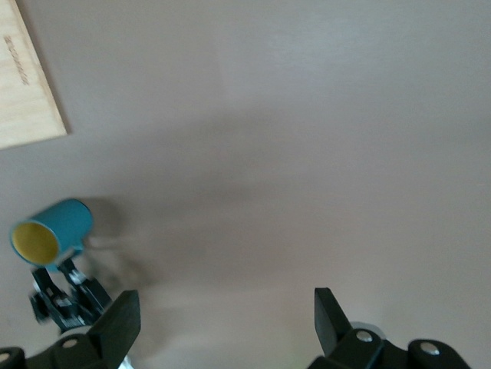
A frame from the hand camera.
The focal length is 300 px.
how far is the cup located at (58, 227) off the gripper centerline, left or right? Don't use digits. twenty-eight centimetres to the left
